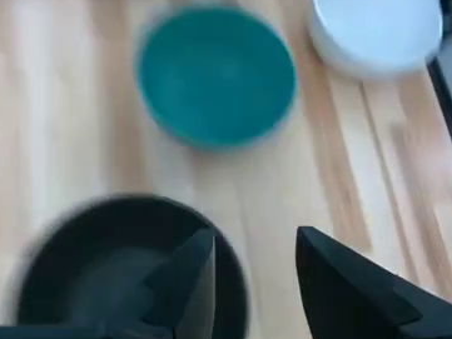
Query: How should the jaws travel relative to themselves to get to the top black bowl seen at (113, 278), in cm?
Result: 9.3 centimeters to the left, 13.1 centimeters down, 17.7 centimeters forward
